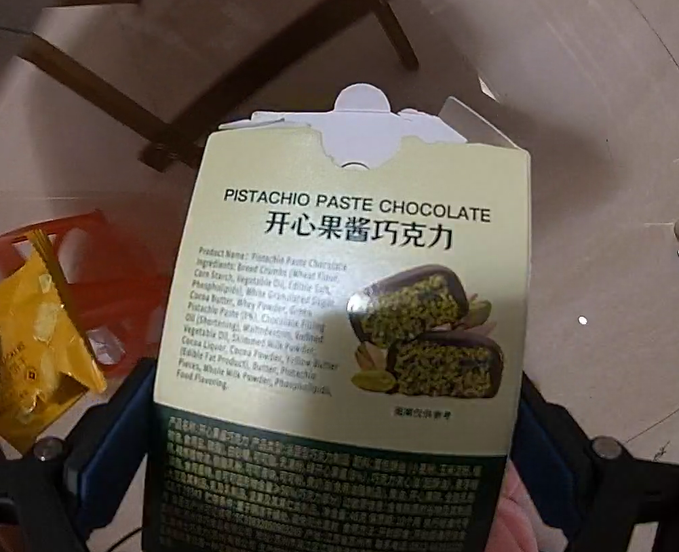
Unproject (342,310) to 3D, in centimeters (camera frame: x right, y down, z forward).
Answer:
(0.1, 0.8, 9.4)

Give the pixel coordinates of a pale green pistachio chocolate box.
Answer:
(345, 342)

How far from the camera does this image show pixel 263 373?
0.306ft

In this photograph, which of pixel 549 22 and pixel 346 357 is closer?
pixel 346 357

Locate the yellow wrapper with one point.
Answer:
(33, 342)

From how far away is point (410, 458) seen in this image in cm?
8.6

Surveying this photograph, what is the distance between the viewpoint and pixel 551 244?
1.676 ft

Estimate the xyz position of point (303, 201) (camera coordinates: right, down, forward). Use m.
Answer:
(-0.009, -0.018, 0.100)

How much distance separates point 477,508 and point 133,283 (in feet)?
2.30

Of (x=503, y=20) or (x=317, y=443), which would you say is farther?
(x=503, y=20)

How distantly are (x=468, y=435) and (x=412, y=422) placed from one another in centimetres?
1.4

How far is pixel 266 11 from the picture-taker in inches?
23.50

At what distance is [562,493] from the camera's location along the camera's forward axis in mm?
69

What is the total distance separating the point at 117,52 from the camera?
70.5 cm

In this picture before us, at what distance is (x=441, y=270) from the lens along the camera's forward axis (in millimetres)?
93

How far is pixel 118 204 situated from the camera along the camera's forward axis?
749mm

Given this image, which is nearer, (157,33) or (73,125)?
(157,33)

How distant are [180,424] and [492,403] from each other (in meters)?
0.07

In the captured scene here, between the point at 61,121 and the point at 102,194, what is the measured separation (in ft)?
0.86
